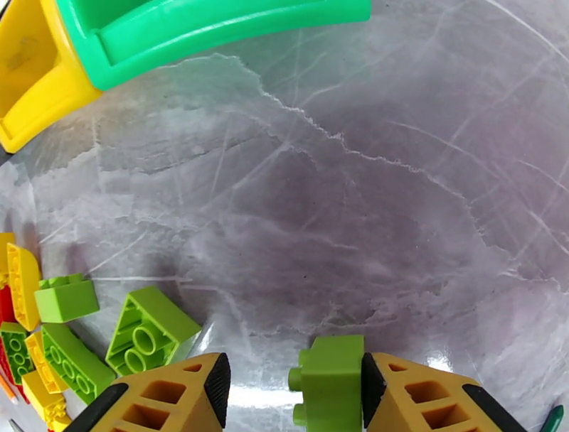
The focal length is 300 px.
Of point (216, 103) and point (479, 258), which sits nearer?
point (479, 258)

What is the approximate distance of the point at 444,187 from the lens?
103 millimetres

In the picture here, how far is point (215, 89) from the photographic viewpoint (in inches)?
4.88

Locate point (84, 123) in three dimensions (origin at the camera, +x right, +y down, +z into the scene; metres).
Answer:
(-0.130, -0.059, 0.146)

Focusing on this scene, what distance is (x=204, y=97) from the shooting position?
12.5 centimetres

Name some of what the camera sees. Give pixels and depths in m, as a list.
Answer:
- green brick (331,384): 0.083 m
- nearby green bin (214,28): 0.088 m

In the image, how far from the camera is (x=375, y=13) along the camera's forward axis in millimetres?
107

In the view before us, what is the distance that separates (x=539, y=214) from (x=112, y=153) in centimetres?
21.0

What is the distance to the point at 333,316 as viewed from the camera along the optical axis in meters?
0.113

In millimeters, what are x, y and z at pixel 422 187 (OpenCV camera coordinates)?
(49, -11, 105)

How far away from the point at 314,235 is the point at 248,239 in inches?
1.04

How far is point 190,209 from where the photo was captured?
127mm

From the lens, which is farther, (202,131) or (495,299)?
(202,131)

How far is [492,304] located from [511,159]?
6.0 centimetres

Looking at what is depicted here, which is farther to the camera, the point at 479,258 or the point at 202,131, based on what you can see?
the point at 202,131

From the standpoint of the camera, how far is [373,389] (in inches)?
3.04

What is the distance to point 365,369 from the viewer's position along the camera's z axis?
0.273 feet

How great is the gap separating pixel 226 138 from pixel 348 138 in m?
0.051
